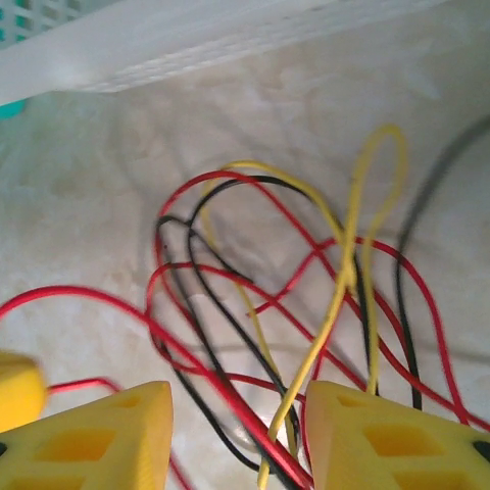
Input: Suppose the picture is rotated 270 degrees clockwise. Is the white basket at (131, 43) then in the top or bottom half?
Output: Bottom.
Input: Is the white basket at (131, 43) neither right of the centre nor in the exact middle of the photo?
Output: Yes.
